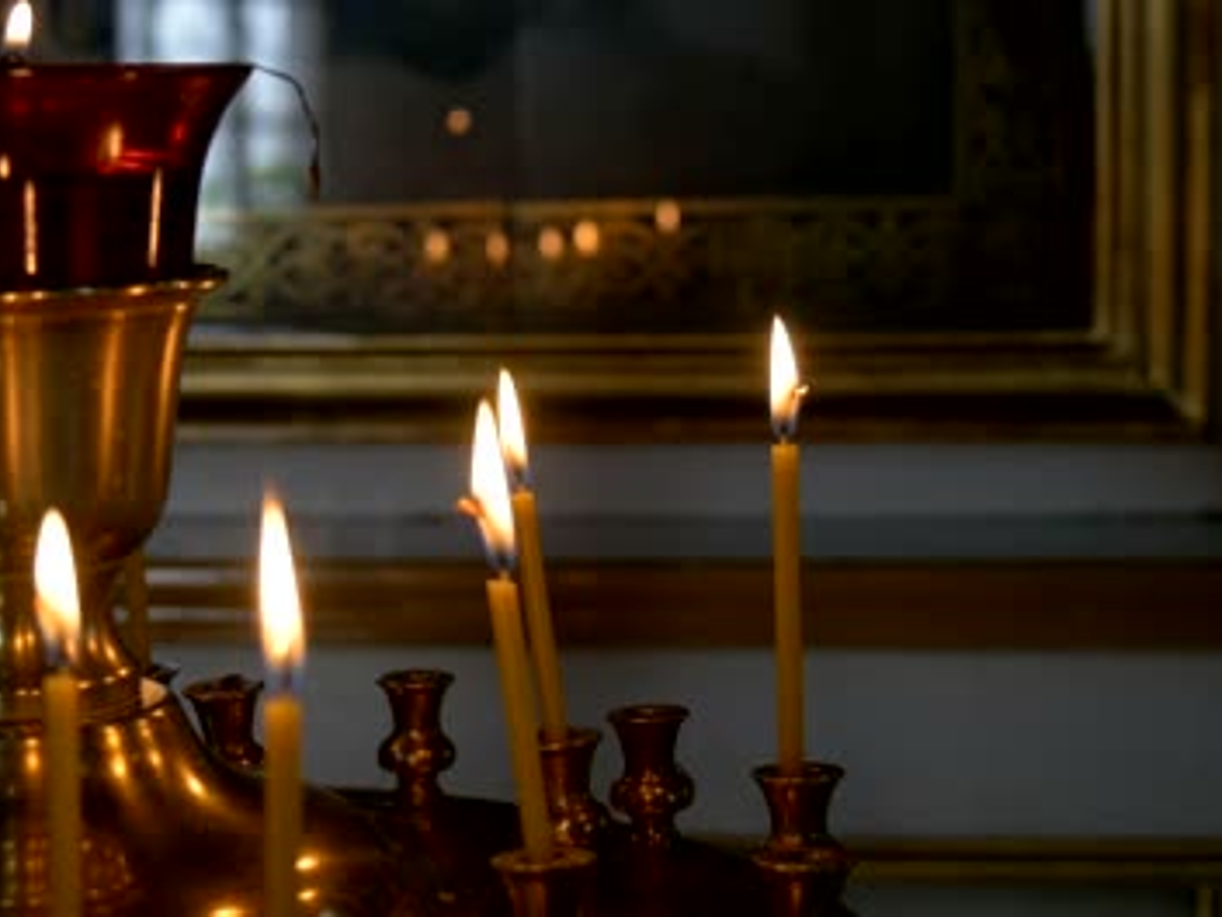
Comparing how far the candle flame @ (279, 592) and the brass candlestick socket @ (650, 772) are from the camera, the nearer is the candle flame.
Point (137, 342) is at a depth of 1034 mm.
The vector from the brass candlestick socket @ (650, 772) to point (15, 686) has a length of 197 mm.
